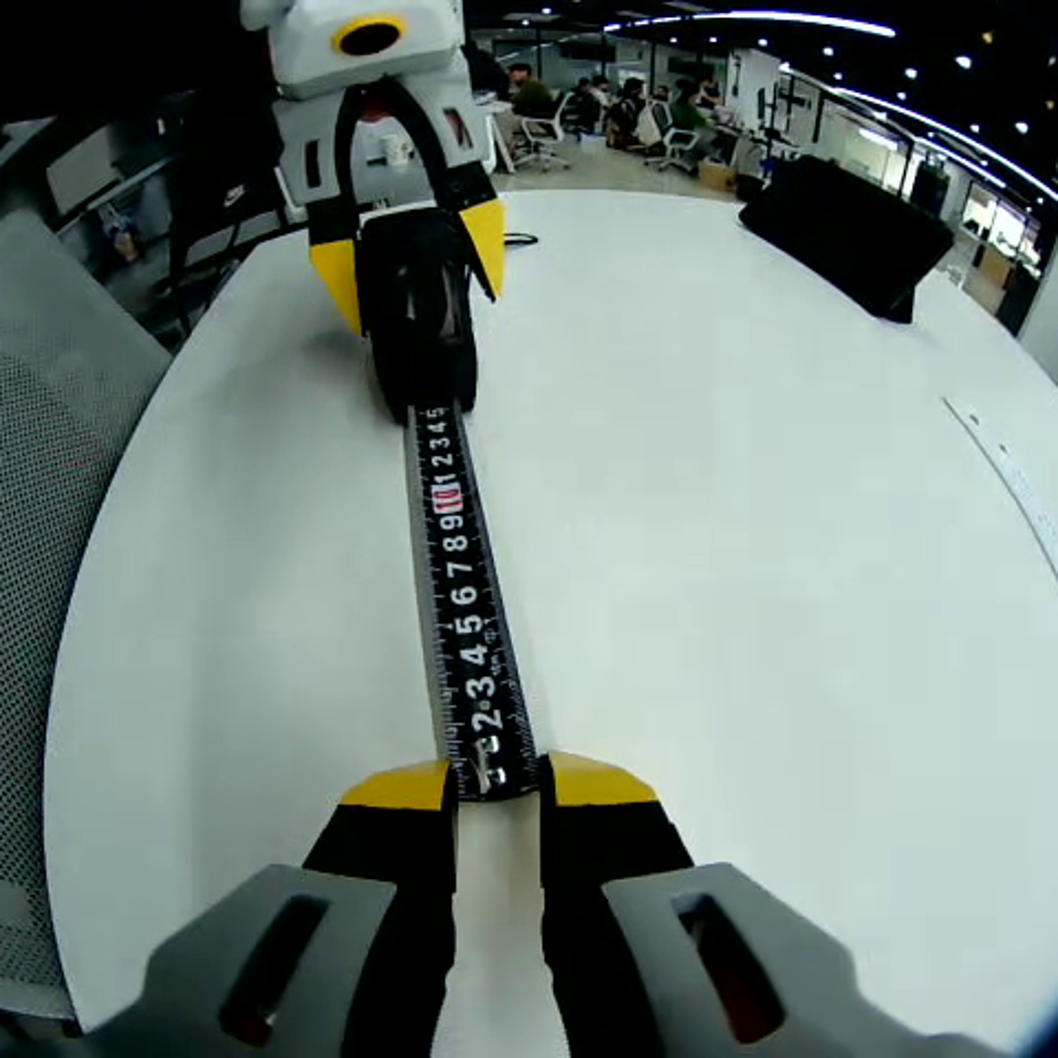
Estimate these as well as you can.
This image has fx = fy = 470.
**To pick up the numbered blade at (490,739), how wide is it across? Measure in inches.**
0.9 inches

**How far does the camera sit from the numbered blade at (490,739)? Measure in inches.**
4.7 inches

